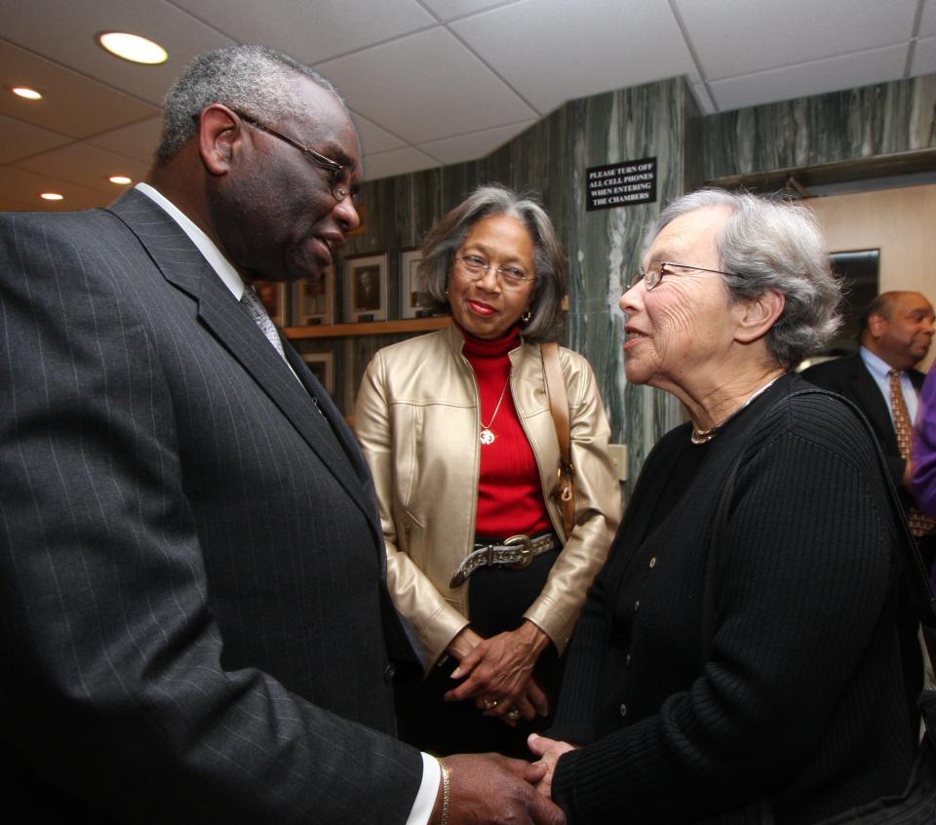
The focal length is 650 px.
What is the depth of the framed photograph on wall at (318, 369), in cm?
451.2
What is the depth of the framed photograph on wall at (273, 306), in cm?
476.2
